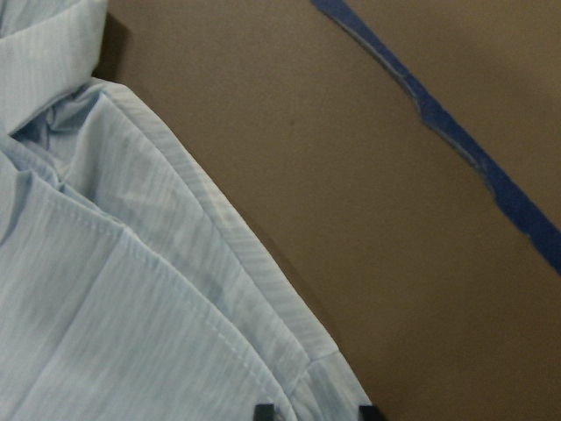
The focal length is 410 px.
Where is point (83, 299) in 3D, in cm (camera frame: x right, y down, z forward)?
(-8.8, 4.0, 18.0)

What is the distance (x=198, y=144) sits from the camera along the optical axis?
17.7 cm

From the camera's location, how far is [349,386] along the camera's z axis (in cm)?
15.1

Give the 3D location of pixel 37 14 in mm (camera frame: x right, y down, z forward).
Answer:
(-121, -97, 200)

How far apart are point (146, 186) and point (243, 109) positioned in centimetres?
5.4

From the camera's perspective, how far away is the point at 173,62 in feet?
0.602

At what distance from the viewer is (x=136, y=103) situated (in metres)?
0.183

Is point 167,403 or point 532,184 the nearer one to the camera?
point 532,184

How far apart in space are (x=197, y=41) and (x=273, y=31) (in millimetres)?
35

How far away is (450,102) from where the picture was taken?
0.155m

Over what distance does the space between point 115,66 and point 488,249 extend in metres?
0.180

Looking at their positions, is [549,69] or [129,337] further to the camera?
[129,337]

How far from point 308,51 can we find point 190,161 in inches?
2.69

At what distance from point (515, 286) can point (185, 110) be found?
15.0cm

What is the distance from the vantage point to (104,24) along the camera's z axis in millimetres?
194

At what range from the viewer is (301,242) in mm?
163

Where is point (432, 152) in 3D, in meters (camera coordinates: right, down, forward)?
(0.058, -0.022, 0.155)

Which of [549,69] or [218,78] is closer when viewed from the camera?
[549,69]

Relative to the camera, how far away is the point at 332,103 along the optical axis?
165 millimetres

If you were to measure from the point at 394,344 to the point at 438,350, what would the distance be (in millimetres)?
16

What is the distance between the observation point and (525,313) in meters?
0.143
